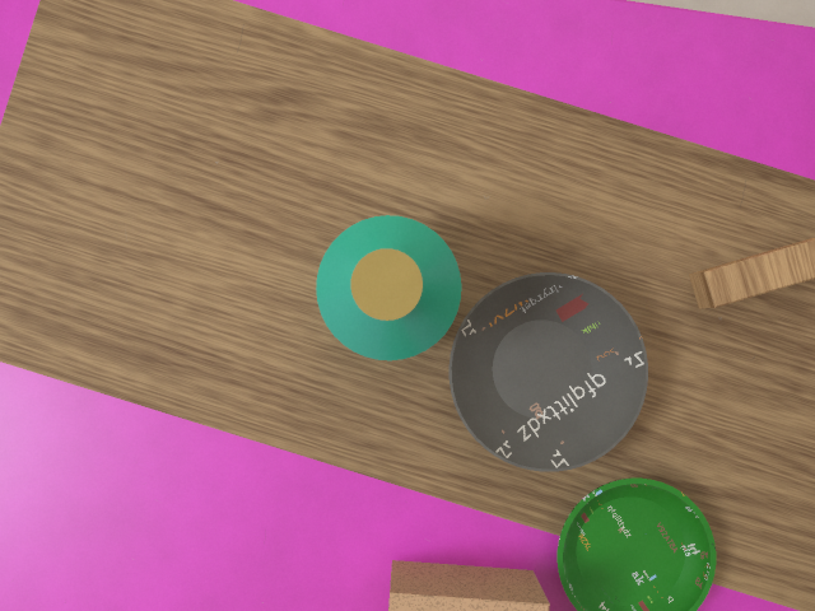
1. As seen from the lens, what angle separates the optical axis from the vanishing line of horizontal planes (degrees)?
89
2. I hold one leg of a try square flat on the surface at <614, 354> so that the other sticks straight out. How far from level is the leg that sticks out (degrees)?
45
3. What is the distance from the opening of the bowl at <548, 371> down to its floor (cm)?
2.7
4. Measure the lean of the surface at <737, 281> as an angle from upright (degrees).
90
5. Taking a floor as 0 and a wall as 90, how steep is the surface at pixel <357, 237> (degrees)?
55
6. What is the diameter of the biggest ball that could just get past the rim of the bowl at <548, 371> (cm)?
10.3
